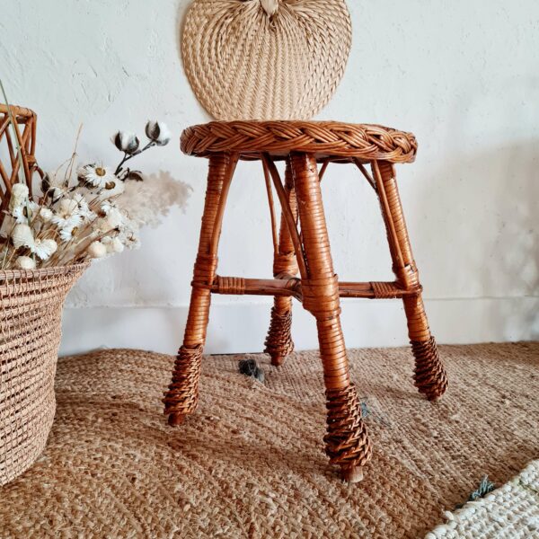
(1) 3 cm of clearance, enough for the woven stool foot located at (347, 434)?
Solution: No.
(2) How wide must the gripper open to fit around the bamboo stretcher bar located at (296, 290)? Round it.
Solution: Approximately 3 cm.
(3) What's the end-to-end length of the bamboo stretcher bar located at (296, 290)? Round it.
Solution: It comes to about 32 cm.
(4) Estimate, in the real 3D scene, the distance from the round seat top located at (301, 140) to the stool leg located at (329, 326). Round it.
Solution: ~24 cm
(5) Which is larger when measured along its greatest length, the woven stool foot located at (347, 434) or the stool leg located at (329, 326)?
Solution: Larger one: the stool leg.
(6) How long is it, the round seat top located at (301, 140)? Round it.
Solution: 29 cm end to end.
